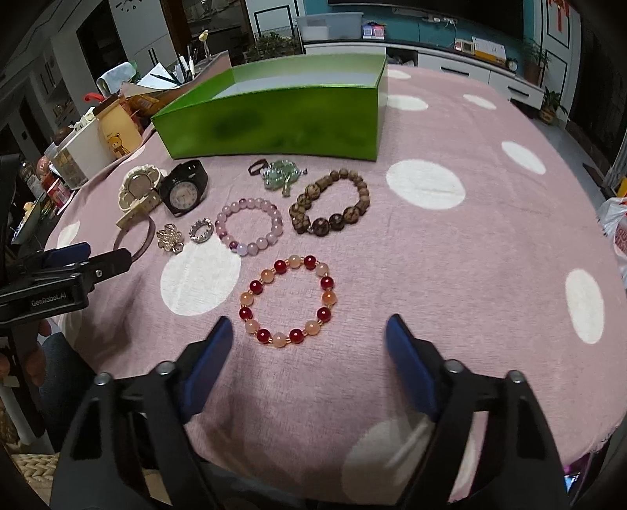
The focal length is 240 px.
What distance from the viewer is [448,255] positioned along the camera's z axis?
142mm

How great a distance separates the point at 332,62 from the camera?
0.282 metres

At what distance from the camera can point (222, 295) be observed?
0.150m

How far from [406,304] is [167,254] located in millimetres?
185

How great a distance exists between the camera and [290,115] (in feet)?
0.621

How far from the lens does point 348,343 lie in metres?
0.122

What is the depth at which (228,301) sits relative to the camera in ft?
0.482

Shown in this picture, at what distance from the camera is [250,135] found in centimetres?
21.9

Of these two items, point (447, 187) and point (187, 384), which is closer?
point (187, 384)

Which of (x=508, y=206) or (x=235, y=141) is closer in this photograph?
(x=508, y=206)

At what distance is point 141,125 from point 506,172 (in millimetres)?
693

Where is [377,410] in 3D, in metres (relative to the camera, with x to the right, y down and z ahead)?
(0.034, 0.078, 0.099)

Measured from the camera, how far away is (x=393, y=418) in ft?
0.312

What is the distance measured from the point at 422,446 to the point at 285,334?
0.328ft

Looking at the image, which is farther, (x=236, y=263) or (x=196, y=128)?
(x=196, y=128)

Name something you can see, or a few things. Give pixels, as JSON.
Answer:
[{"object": "red beaded bracelet", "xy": [288, 299]}]

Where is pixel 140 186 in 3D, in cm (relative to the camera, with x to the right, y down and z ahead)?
(-20.0, -8.1, 22.6)

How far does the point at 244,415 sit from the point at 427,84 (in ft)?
1.839
